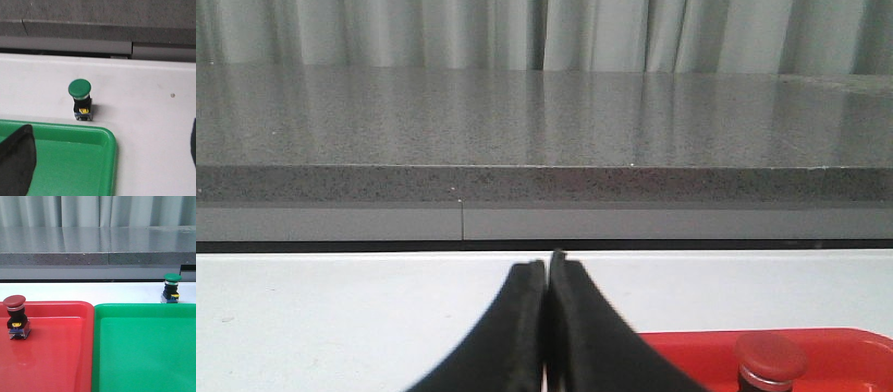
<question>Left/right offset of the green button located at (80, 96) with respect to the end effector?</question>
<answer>Left by 52 millimetres</answer>
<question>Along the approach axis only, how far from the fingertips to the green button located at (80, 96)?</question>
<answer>256 millimetres</answer>
